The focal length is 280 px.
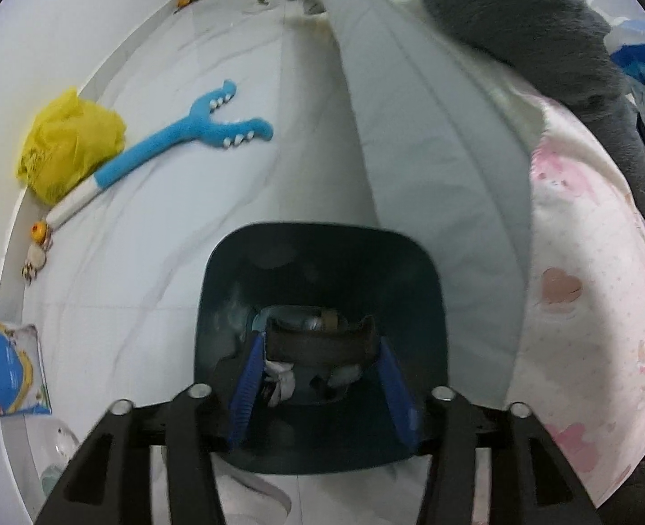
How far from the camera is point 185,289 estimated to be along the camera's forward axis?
483 mm

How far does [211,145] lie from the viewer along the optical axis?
60.4 centimetres

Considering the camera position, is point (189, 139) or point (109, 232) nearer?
point (109, 232)

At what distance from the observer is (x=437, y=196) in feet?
0.819

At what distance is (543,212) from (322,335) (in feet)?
0.547

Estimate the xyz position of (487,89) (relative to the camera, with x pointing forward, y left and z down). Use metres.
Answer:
(0.181, -0.148, -0.156)

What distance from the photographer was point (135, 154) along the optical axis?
0.522m

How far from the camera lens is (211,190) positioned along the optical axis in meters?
0.563

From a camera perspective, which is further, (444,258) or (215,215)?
(215,215)

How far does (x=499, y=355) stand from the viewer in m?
0.168

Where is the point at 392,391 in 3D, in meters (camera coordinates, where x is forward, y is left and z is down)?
(0.085, -0.024, 0.043)

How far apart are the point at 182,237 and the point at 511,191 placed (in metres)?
0.551

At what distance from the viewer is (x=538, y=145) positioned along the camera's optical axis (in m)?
0.139

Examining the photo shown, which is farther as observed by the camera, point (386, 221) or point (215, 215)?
point (215, 215)

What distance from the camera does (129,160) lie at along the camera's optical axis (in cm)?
51.8

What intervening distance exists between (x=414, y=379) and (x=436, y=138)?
0.814 ft

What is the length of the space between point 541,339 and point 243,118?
2.507 ft

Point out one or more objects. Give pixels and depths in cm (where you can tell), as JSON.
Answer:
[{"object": "dark teal bin", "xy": [321, 263], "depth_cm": 32.8}, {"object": "pink-patterned quilt", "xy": [592, 308]}]
